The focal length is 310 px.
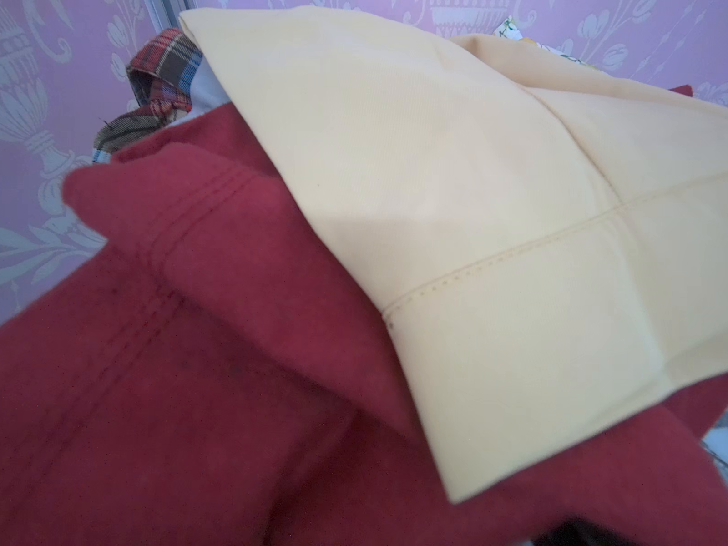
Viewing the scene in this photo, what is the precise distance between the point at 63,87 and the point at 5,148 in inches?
2.76

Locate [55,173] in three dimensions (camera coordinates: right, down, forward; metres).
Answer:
(-0.260, -0.078, 0.256)

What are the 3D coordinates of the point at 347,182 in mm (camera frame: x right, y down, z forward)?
(-4, -23, 82)

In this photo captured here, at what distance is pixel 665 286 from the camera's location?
77 mm

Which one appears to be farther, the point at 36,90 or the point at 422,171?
the point at 36,90

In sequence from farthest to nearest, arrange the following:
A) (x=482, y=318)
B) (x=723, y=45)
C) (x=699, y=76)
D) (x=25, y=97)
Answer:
(x=699, y=76)
(x=723, y=45)
(x=25, y=97)
(x=482, y=318)

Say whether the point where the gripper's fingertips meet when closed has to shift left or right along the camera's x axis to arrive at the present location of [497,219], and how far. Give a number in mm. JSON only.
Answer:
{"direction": "right", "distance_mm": 35}

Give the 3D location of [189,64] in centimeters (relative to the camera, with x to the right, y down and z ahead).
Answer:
(-10.2, -11.4, 17.7)

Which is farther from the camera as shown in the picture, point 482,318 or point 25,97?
point 25,97

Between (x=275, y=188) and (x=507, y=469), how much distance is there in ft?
0.255

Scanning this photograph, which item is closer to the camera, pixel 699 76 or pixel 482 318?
pixel 482 318

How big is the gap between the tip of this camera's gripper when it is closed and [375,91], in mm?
108

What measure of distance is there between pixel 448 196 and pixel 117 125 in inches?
8.71

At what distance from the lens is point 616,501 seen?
61mm

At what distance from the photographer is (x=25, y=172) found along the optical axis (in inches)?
9.25

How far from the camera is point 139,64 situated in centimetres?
17.7

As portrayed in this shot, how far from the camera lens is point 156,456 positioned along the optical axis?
0.061 m

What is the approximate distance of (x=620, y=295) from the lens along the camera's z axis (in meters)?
0.074

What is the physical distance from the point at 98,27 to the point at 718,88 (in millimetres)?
639

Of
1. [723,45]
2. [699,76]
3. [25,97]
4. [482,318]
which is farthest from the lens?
[699,76]

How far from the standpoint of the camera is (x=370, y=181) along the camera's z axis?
0.082 metres

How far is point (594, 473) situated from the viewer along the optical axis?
6.3 cm

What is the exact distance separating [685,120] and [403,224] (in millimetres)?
125

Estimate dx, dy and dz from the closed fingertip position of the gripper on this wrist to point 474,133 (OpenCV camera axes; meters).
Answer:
(0.036, -0.091, 0.002)

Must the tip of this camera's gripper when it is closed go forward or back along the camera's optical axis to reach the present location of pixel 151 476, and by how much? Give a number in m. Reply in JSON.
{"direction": "back", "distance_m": 0.036}

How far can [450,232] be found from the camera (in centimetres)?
7.4

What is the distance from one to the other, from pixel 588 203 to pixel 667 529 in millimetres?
70
